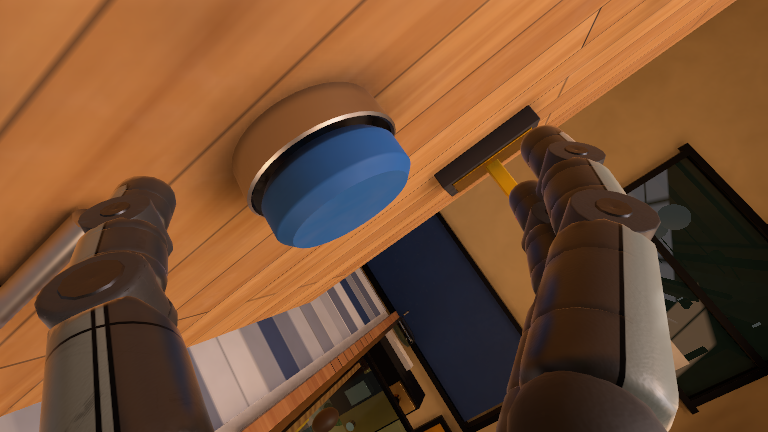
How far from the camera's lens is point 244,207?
28.5 centimetres

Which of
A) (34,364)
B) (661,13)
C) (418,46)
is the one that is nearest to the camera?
(418,46)

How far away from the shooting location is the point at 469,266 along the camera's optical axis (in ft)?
11.55

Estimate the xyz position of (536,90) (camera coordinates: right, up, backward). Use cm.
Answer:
(21.8, 18.0, -47.1)

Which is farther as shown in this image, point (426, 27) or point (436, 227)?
point (436, 227)

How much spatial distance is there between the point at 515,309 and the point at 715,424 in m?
1.82

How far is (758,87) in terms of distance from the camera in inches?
114.02

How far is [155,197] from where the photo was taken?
0.11m

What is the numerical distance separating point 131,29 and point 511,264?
12.048 feet

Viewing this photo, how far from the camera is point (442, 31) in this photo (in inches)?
9.07

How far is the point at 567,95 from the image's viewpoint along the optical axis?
0.60 meters

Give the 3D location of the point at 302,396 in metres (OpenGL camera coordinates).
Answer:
(-0.355, -0.787, -1.436)

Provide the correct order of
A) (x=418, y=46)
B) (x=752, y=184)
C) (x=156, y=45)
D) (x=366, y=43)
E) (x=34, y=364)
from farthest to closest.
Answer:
1. (x=752, y=184)
2. (x=34, y=364)
3. (x=418, y=46)
4. (x=366, y=43)
5. (x=156, y=45)

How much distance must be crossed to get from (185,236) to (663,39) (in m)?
0.90

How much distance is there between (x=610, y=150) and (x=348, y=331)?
3018mm

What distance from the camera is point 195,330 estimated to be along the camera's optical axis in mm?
542

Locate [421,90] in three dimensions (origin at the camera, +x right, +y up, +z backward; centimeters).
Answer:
(3.2, 10.9, -28.5)

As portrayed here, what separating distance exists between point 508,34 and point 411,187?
0.28 meters

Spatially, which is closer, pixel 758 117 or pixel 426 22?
pixel 426 22

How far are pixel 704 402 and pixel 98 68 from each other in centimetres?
429.4

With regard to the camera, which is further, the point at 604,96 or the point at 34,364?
the point at 604,96

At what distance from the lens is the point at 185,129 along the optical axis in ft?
0.58

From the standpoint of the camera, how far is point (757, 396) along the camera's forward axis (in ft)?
9.15
